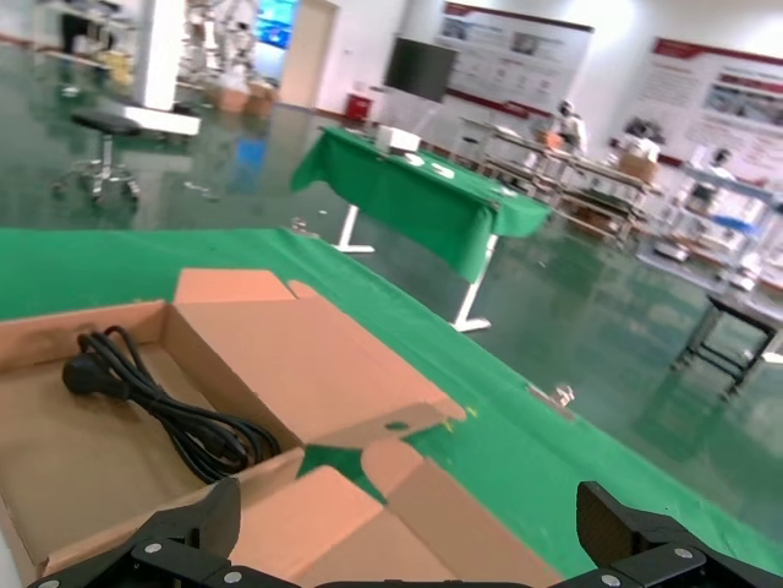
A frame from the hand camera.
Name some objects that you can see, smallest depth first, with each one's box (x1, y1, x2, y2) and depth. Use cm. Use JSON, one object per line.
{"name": "brown cardboard box", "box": [50, 440, 559, 588], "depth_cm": 30.6}
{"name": "black power cable", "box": [62, 326, 280, 484], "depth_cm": 38.5}
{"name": "open cardboard box", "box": [0, 270, 464, 583], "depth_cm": 50.0}
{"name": "green covered table", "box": [0, 229, 783, 577], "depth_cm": 52.7}
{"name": "green covered table", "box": [291, 129, 549, 332], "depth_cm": 199.1}
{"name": "white box", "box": [376, 126, 421, 153], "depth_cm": 242.2}
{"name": "black stool", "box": [672, 295, 783, 398], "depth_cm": 260.2}
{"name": "black rolling stool", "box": [53, 109, 141, 202], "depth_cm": 301.7}
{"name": "wall poster board", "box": [622, 38, 783, 189], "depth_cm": 450.9}
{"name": "brown cardboard box", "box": [618, 153, 658, 184], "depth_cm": 466.3}
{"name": "wall poster board", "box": [436, 2, 593, 116], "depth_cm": 542.2}
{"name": "black television screen", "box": [384, 38, 456, 103], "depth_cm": 563.0}
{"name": "black rolling stool", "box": [460, 136, 481, 170], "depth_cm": 570.7}
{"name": "brown cardboard box", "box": [207, 85, 250, 114], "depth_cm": 577.0}
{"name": "brown cardboard box", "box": [246, 82, 279, 118], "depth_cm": 596.6}
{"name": "red bin", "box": [345, 93, 373, 123], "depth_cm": 605.0}

